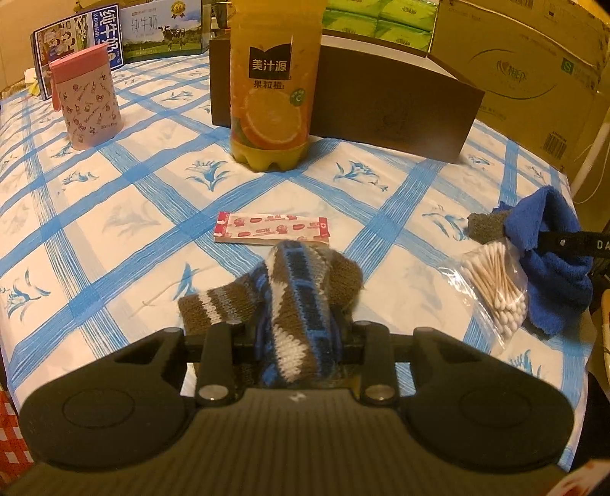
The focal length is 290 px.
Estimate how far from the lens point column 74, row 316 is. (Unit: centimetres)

15.1 cm.

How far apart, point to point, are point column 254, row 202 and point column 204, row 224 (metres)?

0.049 m.

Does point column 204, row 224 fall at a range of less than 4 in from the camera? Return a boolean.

False

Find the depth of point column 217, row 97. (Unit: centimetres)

31.2 cm.

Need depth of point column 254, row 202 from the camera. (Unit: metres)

0.248 m.

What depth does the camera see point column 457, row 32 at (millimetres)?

420 mm.

